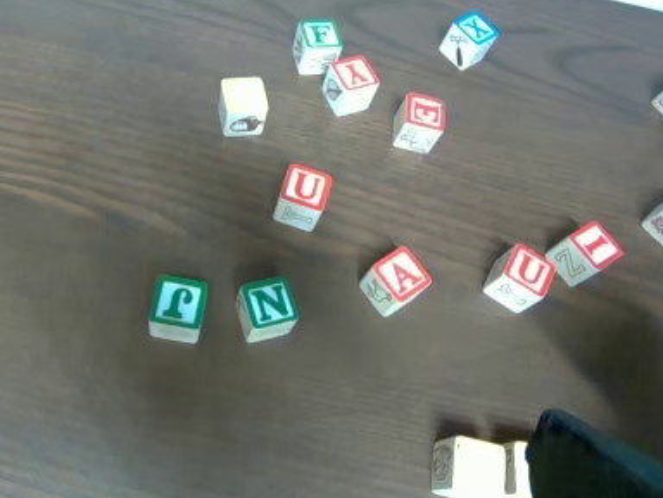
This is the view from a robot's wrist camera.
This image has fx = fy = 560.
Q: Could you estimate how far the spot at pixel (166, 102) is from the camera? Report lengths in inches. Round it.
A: Around 16 in.
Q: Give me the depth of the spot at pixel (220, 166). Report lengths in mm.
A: 402 mm from the camera.
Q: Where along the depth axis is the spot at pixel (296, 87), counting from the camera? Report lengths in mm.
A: 452 mm.
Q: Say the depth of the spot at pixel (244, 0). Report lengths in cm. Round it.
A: That's 48 cm.
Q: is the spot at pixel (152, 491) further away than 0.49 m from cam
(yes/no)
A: no
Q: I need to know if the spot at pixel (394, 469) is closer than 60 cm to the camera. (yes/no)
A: yes
